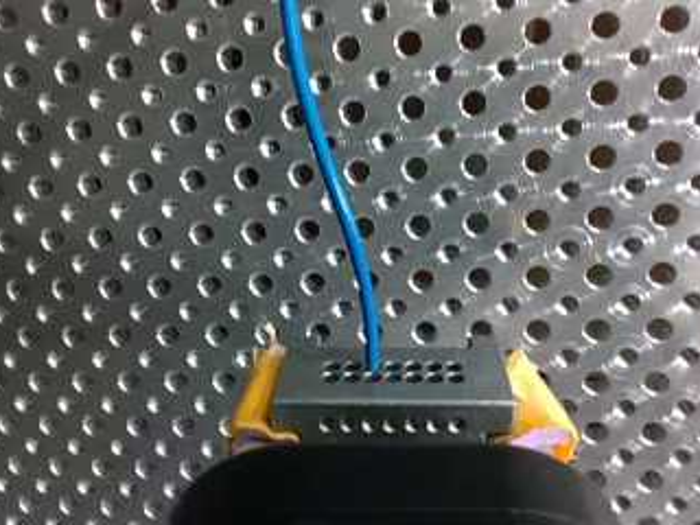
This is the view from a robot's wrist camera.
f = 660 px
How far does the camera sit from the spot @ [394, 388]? About 0.122 m
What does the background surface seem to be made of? It seems to be made of shiny perforated metal.
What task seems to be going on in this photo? A blue cable or wire seems to be being plugged into, or pulled out of, a block with rows of holes.
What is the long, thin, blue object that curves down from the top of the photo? A cable or wire
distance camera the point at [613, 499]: About 0.243 m
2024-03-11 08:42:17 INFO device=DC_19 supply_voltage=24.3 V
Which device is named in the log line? DC_19
